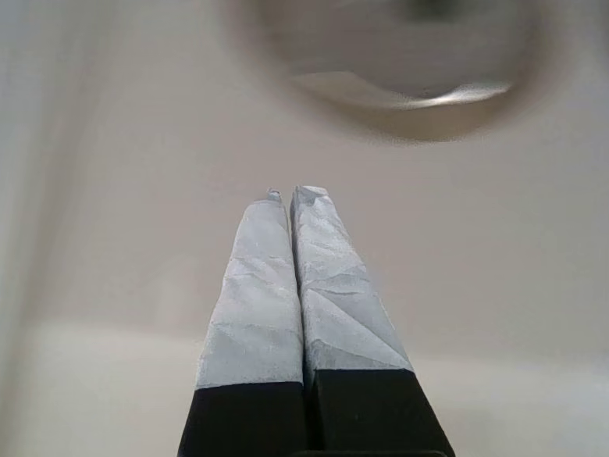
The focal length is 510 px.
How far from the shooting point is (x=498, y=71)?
1.580ft

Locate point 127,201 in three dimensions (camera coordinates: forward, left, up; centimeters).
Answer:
(38.9, 14.1, 2.1)

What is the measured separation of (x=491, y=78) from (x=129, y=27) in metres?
0.330

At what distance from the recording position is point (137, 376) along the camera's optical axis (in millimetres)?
351

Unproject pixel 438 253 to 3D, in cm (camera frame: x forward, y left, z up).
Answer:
(41.7, -10.4, -2.0)

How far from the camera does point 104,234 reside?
0.377 meters

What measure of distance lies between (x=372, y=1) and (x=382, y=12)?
16 mm

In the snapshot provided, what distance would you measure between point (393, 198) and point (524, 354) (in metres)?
0.154

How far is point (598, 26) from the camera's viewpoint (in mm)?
511

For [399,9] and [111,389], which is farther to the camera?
[399,9]

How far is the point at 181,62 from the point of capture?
44.3 centimetres

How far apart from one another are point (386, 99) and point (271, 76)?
0.103 metres

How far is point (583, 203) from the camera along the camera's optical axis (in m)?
0.450

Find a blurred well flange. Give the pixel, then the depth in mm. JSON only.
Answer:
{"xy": [390, 117], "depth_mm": 452}

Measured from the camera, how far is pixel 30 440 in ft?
1.069

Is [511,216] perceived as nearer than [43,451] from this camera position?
No

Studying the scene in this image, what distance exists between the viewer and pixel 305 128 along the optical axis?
0.437 metres

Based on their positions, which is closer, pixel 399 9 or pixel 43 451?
pixel 43 451
